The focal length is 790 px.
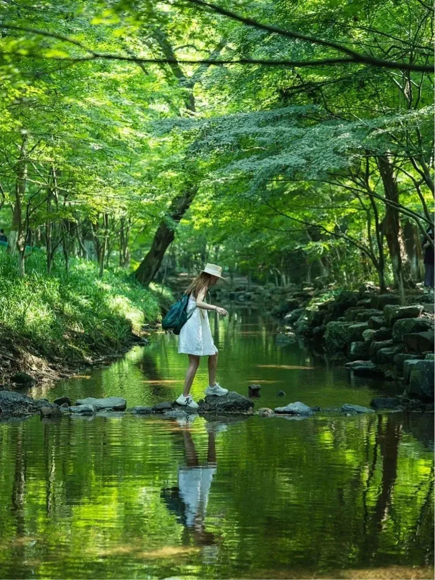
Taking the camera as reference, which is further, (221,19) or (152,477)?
(221,19)

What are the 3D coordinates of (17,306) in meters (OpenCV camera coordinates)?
(-3.57, 0.30, 14.11)

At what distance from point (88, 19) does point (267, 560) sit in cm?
1047

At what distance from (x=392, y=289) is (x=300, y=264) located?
2869 centimetres

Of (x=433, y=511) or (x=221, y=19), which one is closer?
(x=433, y=511)

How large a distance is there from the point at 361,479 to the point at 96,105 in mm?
9715

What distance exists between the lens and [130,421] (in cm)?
917

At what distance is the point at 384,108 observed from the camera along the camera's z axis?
15086 millimetres

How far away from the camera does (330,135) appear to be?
45.6 ft

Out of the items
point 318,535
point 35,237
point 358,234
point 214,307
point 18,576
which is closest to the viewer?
point 18,576

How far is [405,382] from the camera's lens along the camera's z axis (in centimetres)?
1178

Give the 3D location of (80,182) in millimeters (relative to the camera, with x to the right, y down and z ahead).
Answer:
(-2874, -2256, 16656)

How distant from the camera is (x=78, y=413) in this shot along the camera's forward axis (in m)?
9.67

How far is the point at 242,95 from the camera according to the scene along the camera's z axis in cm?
1552

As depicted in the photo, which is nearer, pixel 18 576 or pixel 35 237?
pixel 18 576

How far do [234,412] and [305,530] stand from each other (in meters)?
4.98

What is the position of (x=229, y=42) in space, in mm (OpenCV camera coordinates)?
(230, -4798, 15336)

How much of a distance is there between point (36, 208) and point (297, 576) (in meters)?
14.6

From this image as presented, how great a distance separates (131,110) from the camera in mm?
17453

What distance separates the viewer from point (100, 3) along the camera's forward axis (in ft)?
15.4

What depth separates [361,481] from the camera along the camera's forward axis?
6.14 metres

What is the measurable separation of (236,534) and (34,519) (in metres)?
1.31

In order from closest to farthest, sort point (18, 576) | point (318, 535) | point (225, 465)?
point (18, 576) < point (318, 535) < point (225, 465)
